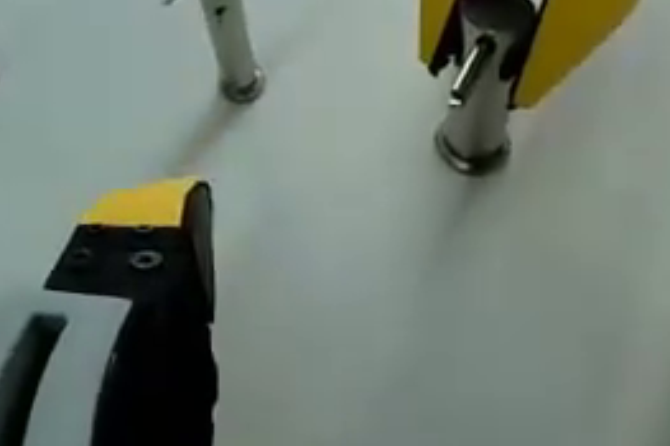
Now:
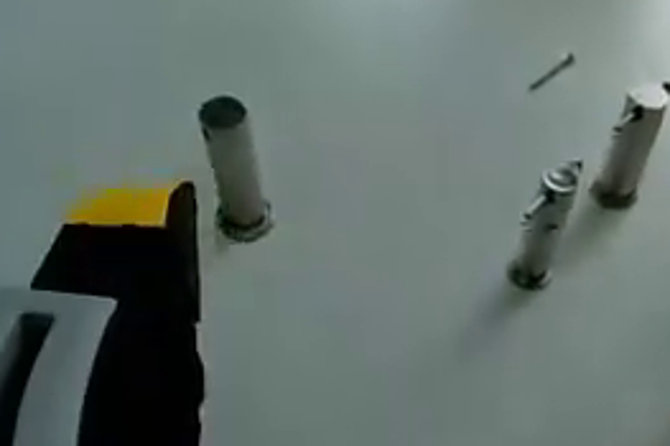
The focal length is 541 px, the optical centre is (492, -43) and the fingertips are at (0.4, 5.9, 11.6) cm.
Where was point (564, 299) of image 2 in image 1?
[277, 106]
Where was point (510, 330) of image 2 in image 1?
[222, 150]
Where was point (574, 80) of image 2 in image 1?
out of view
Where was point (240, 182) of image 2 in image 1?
out of view
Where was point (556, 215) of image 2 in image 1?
out of view
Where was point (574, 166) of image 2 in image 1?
out of view
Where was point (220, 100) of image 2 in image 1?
out of view
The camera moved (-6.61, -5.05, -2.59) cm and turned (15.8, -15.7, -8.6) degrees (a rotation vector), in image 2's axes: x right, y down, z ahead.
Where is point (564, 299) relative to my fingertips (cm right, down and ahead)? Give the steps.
Same point in image 1: (277, 106)
Lens distortion: too large to triangulate
Depth ~ 19.5 cm
Right of the camera ~ 3.0 cm
Down from the camera ~ 14.5 cm
From the fingertips = (right, down, depth) - fingertips = (3.0, 14.5, 19.5) - (0.4, 5.9, 11.6) = (2.6, 8.6, 7.9) cm
If I closed now, would that point be between the fingertips? no
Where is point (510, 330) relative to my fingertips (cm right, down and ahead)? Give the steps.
Same point in image 1: (222, 150)
Lens distortion: too large to triangulate
Depth ~ 17.8 cm
Right of the camera ~ 0.7 cm
Down from the camera ~ 14.8 cm
From the fingertips = (right, down, depth) - fingertips = (0.7, 14.8, 17.8) - (0.4, 5.9, 11.6) = (0.3, 8.9, 6.2) cm
If I closed now, would that point be between the fingertips? no
